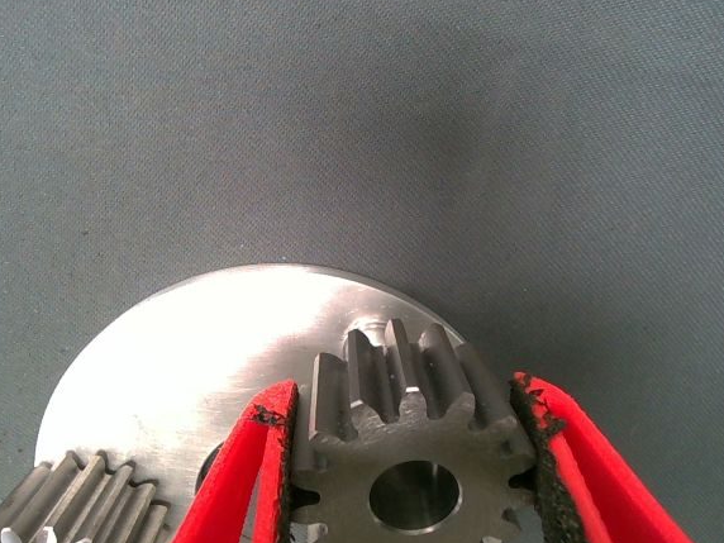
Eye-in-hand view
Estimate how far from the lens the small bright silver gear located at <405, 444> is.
about 77 mm
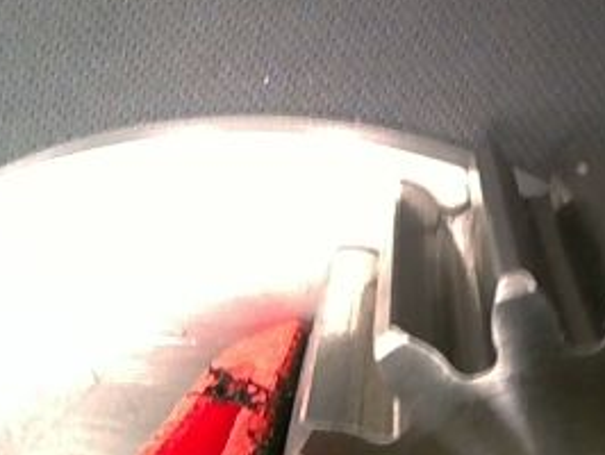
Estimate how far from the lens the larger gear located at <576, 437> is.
about 69 mm
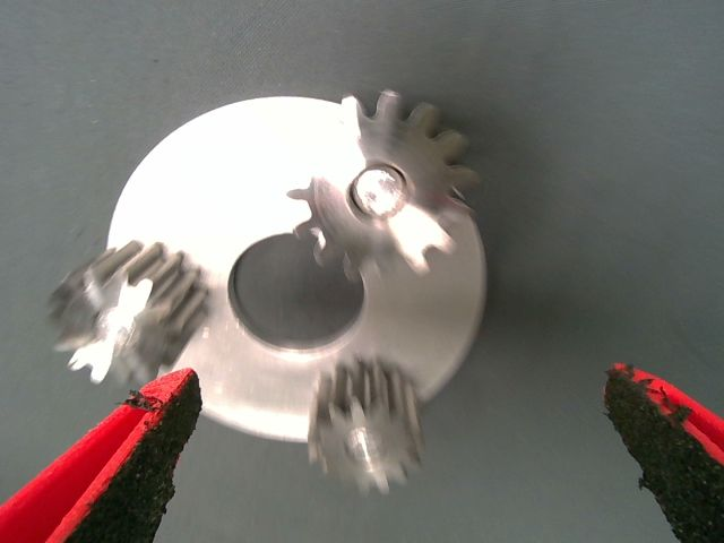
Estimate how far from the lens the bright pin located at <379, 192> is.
about 137 mm
